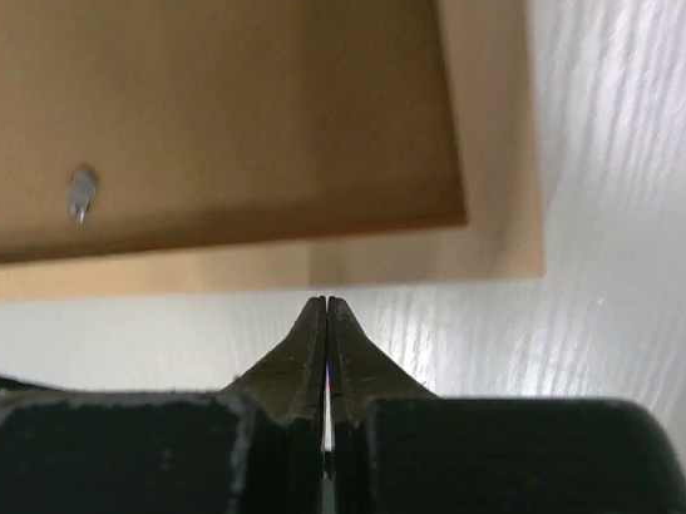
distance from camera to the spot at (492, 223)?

0.133 m

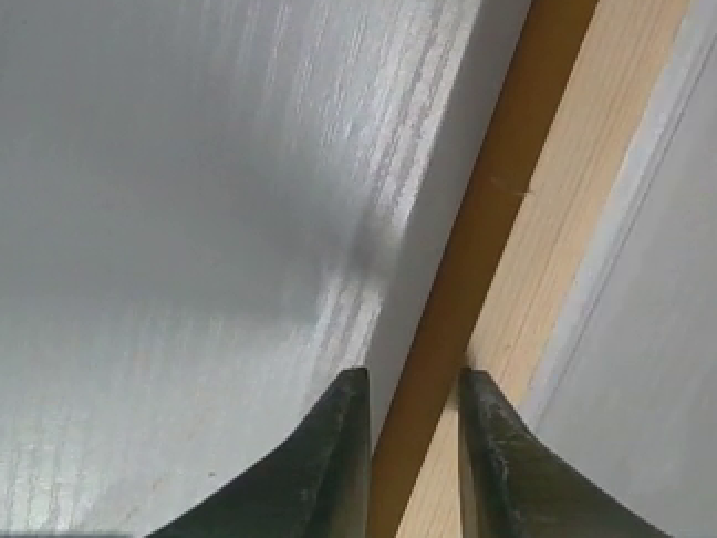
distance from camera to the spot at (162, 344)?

0.154 m

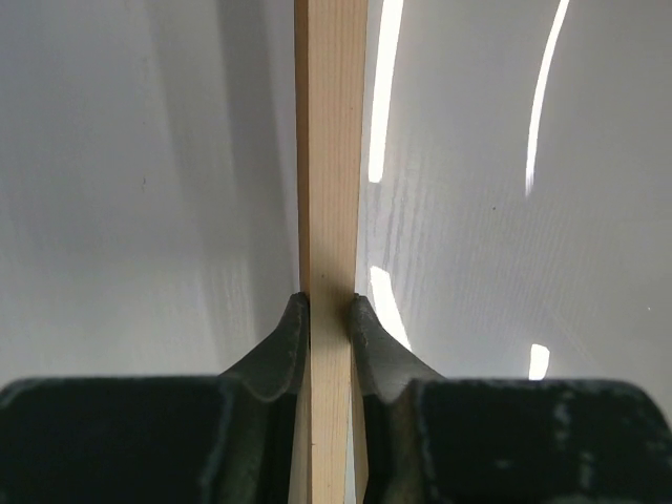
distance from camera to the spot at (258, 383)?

0.074 m

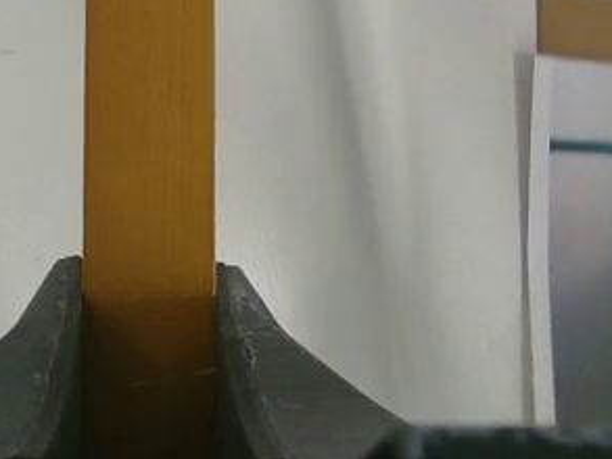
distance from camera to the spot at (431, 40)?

0.536 m

